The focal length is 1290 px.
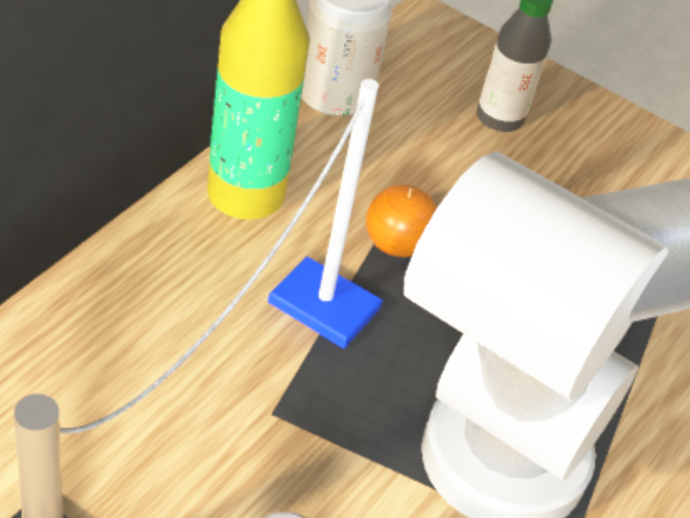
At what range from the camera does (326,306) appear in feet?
3.692

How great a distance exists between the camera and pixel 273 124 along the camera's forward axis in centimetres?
112.3

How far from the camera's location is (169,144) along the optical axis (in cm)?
166.8

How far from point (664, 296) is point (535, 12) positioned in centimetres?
55.1

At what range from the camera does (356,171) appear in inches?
39.98

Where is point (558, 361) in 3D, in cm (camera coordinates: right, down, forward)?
(11.4, 5.5, 70.6)

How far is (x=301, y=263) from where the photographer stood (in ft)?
3.791

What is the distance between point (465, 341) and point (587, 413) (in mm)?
99

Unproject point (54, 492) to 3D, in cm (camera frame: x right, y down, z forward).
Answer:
(-18.1, 14.6, 79.1)

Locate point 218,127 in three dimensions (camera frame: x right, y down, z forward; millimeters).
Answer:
(-113, -117, 1146)

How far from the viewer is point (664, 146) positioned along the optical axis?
1361mm

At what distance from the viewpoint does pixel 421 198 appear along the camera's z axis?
3.834 feet

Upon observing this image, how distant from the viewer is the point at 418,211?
1.159m

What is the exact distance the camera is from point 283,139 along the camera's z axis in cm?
114.5

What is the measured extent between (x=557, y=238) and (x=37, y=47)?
77.9 centimetres
